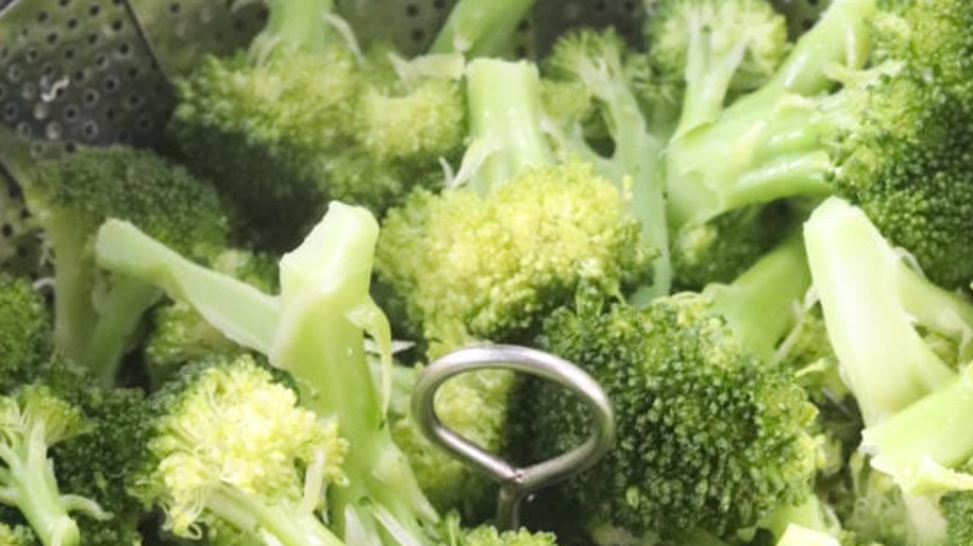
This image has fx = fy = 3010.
<question>Estimate the metal ring handle's real width, not how big it looks in the image. Use a full sentence.</question>
<answer>The physical width of the metal ring handle comes out to 32 millimetres.</answer>
<question>Estimate the broccoli stem at pixel [344, 361]'s real width, not how big it looks in the image. Use a full sentence.</question>
<answer>The physical width of the broccoli stem at pixel [344, 361] comes out to 18 millimetres.</answer>
